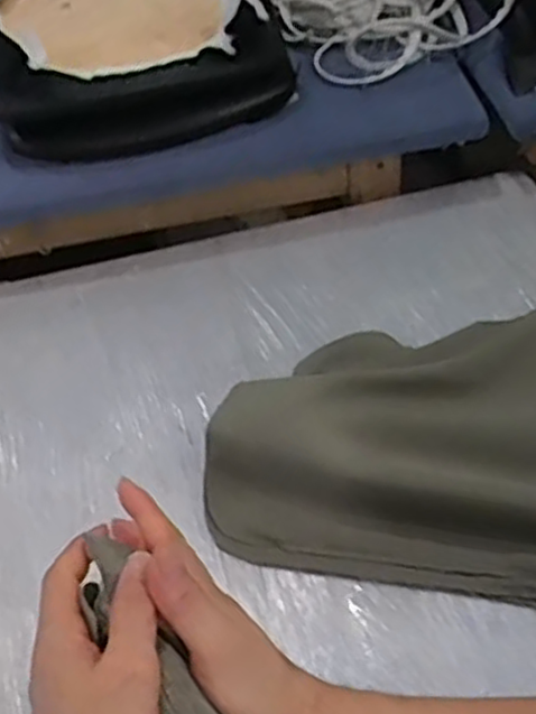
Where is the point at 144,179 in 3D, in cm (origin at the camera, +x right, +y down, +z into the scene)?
(-19.0, -27.2, 124.4)

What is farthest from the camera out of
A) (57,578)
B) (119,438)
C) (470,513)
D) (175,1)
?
(175,1)

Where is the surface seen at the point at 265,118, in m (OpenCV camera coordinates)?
(-0.004, -0.357, 1.212)

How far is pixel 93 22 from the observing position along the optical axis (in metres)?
1.26

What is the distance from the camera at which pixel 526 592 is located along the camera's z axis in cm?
82.8

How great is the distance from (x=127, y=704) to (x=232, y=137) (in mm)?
998

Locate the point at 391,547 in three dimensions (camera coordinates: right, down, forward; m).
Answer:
(0.140, 0.215, 0.871)

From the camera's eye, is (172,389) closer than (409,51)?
Yes

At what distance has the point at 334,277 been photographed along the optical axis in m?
1.18

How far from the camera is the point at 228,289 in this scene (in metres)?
1.17

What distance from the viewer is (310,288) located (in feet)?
3.85

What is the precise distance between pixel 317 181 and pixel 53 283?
451 millimetres

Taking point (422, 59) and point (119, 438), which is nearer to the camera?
point (119, 438)

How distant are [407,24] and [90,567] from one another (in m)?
1.08

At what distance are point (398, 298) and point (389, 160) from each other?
240 millimetres

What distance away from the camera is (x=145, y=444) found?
3.380ft

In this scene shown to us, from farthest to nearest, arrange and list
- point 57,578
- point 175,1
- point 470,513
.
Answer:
point 175,1 → point 470,513 → point 57,578

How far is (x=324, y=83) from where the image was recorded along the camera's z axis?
1256 millimetres

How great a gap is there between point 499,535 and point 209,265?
1.943 feet

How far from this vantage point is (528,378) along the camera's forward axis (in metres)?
0.94

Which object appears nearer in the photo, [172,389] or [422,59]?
[172,389]

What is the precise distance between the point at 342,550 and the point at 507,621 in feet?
0.63

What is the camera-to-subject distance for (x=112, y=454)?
1.03 meters
